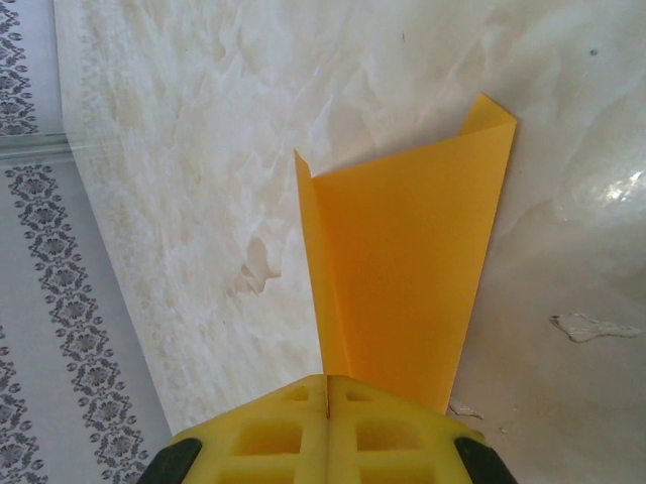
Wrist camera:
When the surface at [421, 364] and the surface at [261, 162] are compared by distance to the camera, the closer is the surface at [421, 364].
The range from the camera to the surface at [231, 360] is 0.296 metres.
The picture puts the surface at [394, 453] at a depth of 0.060 metres.
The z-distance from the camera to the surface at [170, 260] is 0.360 metres.
